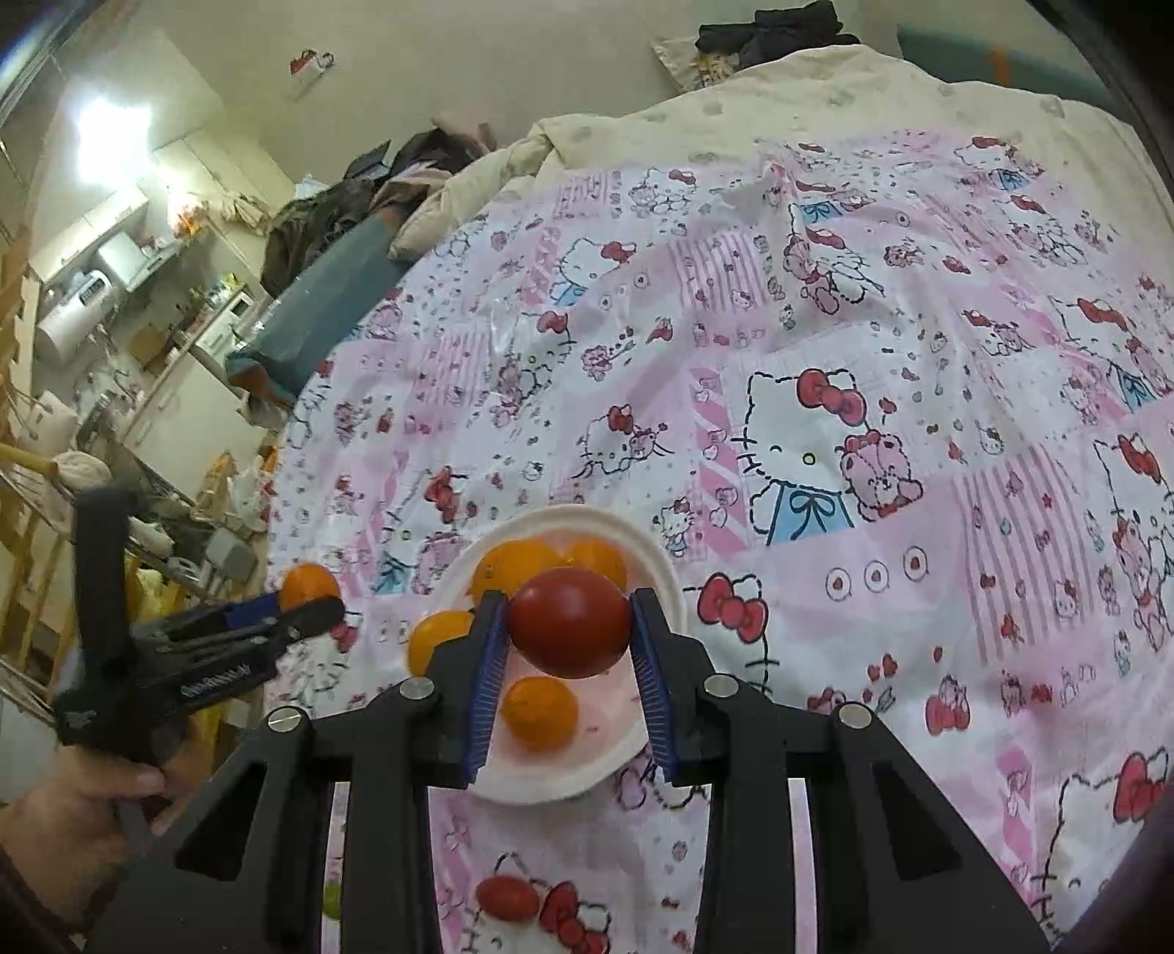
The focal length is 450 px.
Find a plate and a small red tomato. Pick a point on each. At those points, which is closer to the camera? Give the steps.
Plate: pixel (609, 733), depth ≈ 22.4 cm
Small red tomato: pixel (569, 621), depth ≈ 10.6 cm
Comparison: 10.6 < 22.4
Answer: small red tomato
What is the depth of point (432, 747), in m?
0.064
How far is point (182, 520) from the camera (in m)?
1.627
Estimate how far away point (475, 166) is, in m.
0.738
